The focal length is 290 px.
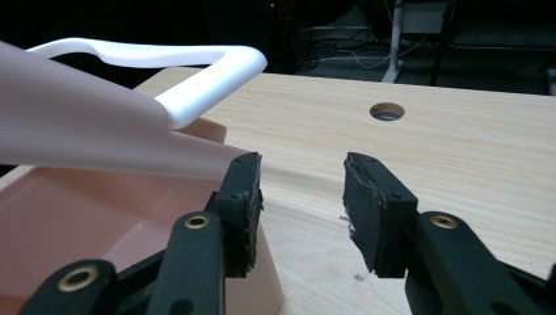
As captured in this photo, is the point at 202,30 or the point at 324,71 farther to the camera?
the point at 324,71

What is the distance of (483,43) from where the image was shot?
0.972 meters

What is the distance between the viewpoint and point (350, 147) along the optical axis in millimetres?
383

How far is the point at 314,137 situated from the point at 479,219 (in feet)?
0.711

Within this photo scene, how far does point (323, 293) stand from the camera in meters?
0.251

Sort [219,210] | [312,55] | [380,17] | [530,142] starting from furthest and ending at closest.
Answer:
[312,55]
[380,17]
[530,142]
[219,210]

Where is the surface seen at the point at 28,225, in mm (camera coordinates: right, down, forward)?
(-215, 59, 244)

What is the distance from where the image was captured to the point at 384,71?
5.528ft

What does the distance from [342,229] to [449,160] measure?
159 mm

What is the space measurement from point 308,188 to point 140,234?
0.203 meters

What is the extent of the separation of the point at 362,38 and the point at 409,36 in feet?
1.410

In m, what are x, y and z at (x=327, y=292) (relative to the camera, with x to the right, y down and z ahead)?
(0.044, 0.120, 0.252)

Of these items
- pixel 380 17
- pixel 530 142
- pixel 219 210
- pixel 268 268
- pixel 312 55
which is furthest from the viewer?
pixel 312 55

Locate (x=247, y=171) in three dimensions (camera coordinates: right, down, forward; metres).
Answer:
(-0.009, 0.004, 0.087)

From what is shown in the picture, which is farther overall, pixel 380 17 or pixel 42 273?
pixel 380 17

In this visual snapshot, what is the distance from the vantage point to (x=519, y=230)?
0.860ft

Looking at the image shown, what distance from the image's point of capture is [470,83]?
4.820 feet

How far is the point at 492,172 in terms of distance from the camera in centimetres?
31.4

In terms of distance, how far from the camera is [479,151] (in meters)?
0.339

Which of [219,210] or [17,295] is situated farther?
[17,295]

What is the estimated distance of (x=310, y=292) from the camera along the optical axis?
254mm

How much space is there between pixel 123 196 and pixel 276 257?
0.587 ft

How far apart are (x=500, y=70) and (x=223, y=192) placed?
6.328 ft
